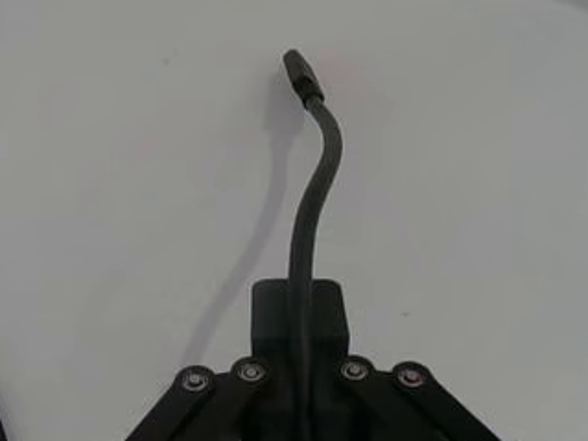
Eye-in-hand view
What is the true 3D distance from pixel (581,10) to pixel (23,65), in millimeters? Answer in JSON.
Answer: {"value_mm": 225}
Does pixel (109,397) sit beyond the 350 mm mark from the camera? Answer in JSON.
Answer: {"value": false}
how far away is pixel (546,240) from the camera in this shot
(Unit: millimeters) Answer in JSON.
Answer: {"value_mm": 237}
Find the distance between pixel (548,54) and the camera. (Unit: millimeters) Answer in JSON.
Answer: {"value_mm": 286}
Pixel (424,213) closer than 430 mm to the lens? Answer in JSON.
Answer: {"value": true}
Tell me how far it is between pixel (548,54) and pixel (220,15). (Unit: millimeters) Answer in JSON.
Answer: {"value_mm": 131}
Work out how far pixel (23,65) is from the camera's viewpoint. (Unit: millimeters) Answer in JSON.
Answer: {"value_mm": 283}
